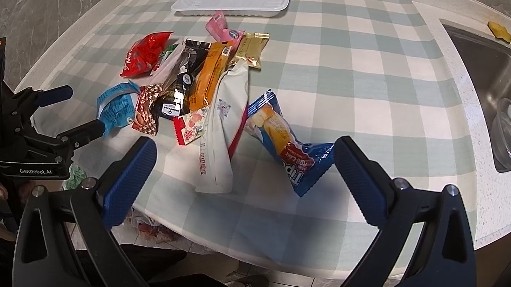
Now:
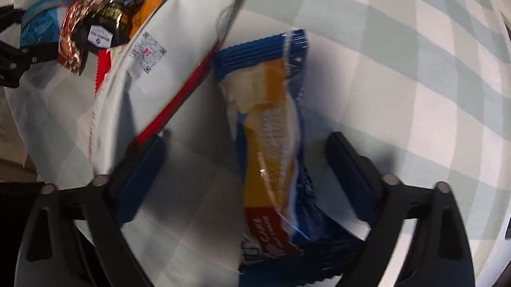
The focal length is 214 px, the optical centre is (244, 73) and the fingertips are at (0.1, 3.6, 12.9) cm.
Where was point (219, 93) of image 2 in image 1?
[249, 127]
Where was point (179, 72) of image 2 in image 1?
[238, 114]
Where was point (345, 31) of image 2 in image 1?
[307, 84]
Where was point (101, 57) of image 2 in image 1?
[176, 121]
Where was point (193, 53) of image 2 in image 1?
[240, 105]
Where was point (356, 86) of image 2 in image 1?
[316, 110]
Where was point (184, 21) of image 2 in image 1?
[231, 91]
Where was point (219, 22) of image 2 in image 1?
[246, 89]
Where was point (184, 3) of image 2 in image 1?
[227, 84]
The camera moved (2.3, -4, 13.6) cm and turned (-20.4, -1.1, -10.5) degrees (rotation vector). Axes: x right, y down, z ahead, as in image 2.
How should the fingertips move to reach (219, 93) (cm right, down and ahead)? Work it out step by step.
Match in image 1: (249, 127)
Lens distortion: small
Without the rotation = (249, 127) rotated by (20.4, 1.1, 10.5) degrees = (250, 50)
Shift in y = 50 − 93 = -43 px
Pixels from centre = 50 − 73 = -23 px
Depth = (focal length × move down − pixels from centre × move ahead) ÷ shift = (214 × (-4) − (-23) × 13.6) ÷ (-43) = (-856 − (-312.8)) ÷ (-43) = -543.2 ÷ (-43) = 12.6 cm
Right of the camera = (x − centre x) × depth ÷ focal length = (219 − 244) × 12.6 ÷ 214 = -1.5 cm
Down from the camera = (y − centre y) × depth ÷ focal length = (93 − 73) × 12.6 ÷ 214 = 1.2 cm
From the fingertips = (right, down, depth) − fingertips = (-1.5, 1.2, 12.6) − (0.1, 3.6, 12.9) = (-1.6, -2.4, -0.3) cm
If I closed now, would that point be between the fingertips? no
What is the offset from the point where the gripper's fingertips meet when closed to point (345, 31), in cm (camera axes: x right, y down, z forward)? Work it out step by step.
Match in image 1: (307, 84)
Lens distortion: too large to triangulate
Depth ≈ 14.8 cm
Right of the camera ≈ 7.7 cm
Down from the camera ≈ -3.2 cm
From the fingertips = (right, down, depth) − fingertips = (7.7, -3.2, 14.8) − (0.1, 3.6, 12.9) = (7.6, -6.8, 1.9) cm
If I closed now, would that point be between the fingertips? no
